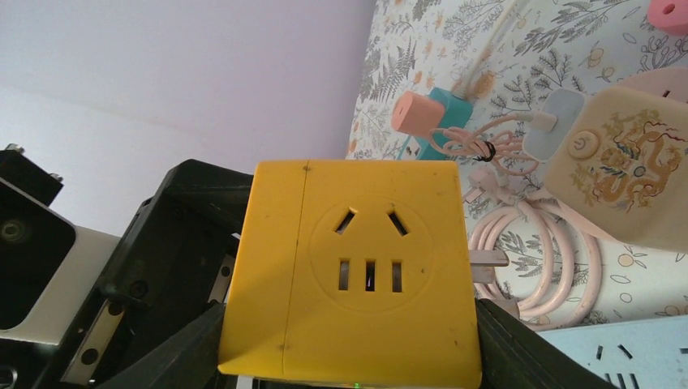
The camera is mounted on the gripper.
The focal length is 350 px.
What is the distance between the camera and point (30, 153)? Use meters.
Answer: Somewhere near 0.593 meters.
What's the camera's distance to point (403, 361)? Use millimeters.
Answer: Depth: 77 millimeters.
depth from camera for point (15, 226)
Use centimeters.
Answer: The depth is 12.1 centimeters.
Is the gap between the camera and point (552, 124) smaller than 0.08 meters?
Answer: No.
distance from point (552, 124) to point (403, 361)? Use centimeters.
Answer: Somewhere around 18.0 centimeters.
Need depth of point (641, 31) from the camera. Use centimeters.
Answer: 23.2 centimeters or so.
